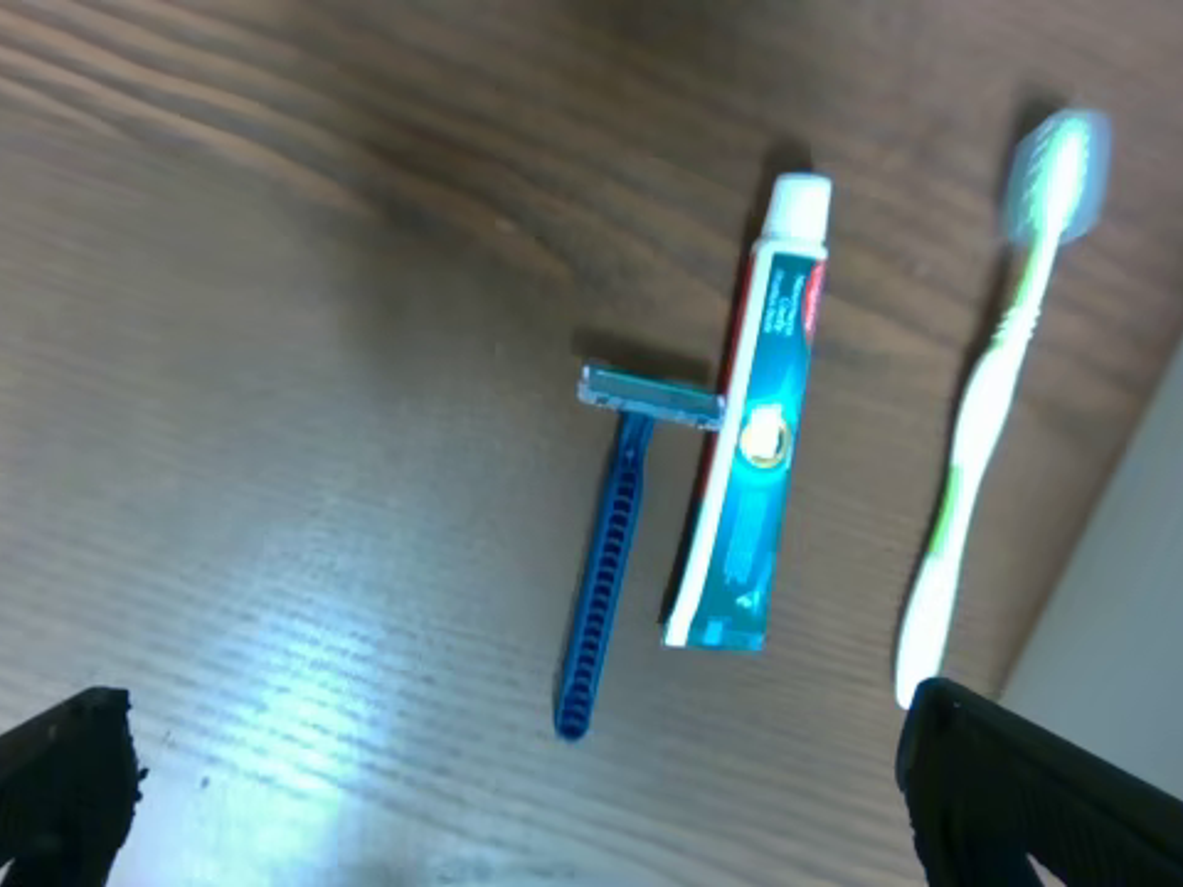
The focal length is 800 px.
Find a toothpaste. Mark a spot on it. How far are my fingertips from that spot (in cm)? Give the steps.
Where the fingertips would meet: at (493, 728), depth ~ 9.5 cm
Toothpaste: at (718, 619), depth ~ 25.0 cm
Ahead = object depth - fingertip depth = 25.0 - 9.5 = 15.5 cm
Right of the fingertips ~ 6.9 cm
Down from the fingertips ~ 2.1 cm
Distance = sqrt(ahead**2 + right**2 + down**2) = sqrt(15.5**2 + 6.9**2 + 2.1**2) = 17.1 cm
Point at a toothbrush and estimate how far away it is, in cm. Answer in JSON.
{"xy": [1063, 156], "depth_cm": 23.3}
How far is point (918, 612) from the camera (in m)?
0.259
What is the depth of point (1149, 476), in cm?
24.8
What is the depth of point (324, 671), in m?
0.250
